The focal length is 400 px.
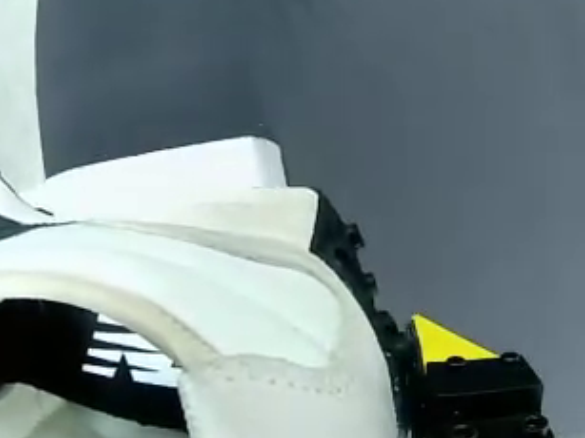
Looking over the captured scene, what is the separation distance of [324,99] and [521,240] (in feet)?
0.848

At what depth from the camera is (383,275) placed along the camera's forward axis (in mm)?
408

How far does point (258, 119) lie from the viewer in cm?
40.2

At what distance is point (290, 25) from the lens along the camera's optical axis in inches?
15.14

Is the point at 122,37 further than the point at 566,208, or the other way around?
the point at 122,37

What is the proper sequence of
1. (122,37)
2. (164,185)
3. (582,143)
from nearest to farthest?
(164,185) → (582,143) → (122,37)

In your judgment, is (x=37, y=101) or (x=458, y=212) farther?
(x=37, y=101)

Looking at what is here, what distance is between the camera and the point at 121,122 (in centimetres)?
42.4

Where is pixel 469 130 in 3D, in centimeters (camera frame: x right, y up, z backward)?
(17.9, 8.9, -37.5)

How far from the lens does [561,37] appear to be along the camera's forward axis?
0.342 m

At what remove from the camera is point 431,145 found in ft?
1.255

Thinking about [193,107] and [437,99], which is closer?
[437,99]

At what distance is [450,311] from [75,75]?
1.703 ft

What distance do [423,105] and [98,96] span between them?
0.372 meters

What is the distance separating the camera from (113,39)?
41.4cm

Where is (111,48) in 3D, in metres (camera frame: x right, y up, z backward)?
(-0.225, 0.189, -0.415)

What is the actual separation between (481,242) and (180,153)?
0.309 meters

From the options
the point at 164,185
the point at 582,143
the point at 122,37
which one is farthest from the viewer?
the point at 122,37

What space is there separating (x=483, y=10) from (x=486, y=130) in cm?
13.5

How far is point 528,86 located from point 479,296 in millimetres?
237

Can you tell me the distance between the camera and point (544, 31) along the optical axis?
1.132 ft

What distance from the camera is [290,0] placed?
0.381 metres

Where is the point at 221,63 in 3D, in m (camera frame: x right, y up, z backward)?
(-0.079, 0.160, -0.400)
